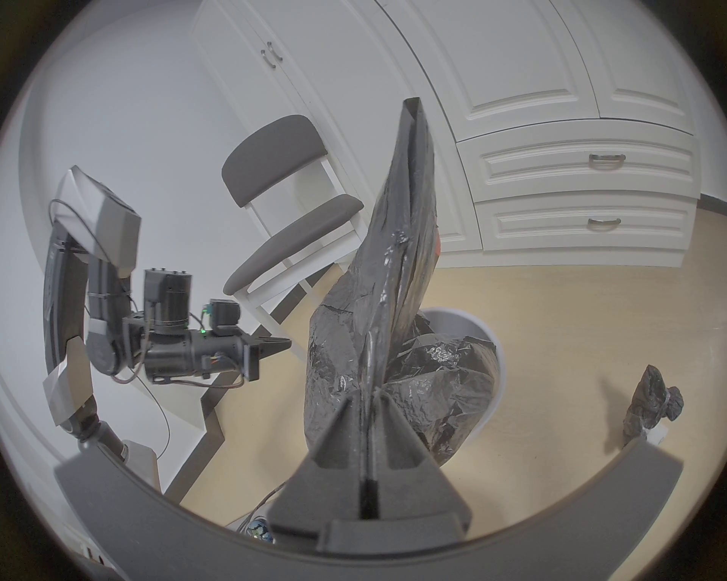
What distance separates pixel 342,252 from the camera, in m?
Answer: 0.419 m.
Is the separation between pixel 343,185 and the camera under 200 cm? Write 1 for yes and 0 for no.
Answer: 1
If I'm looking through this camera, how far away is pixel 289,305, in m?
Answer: 1.154 m.
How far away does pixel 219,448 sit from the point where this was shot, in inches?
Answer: 22.0 in.
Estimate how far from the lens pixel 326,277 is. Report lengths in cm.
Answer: 126.7 cm.
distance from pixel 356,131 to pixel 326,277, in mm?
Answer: 878 mm.
